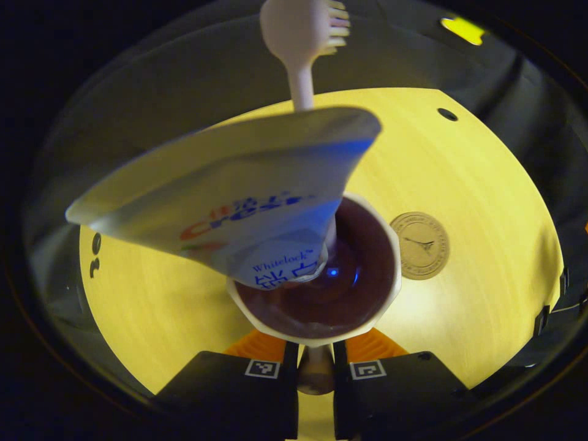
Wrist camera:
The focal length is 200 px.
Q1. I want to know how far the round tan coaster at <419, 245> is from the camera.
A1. ~0.199 m.

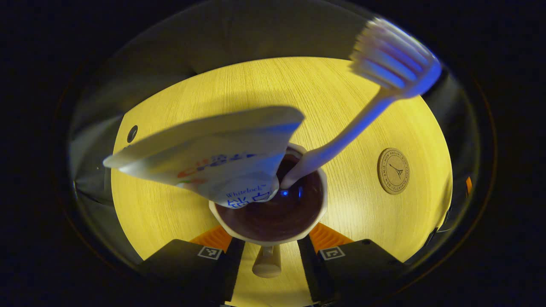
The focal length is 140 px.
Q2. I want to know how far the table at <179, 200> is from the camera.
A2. ~0.169 m.

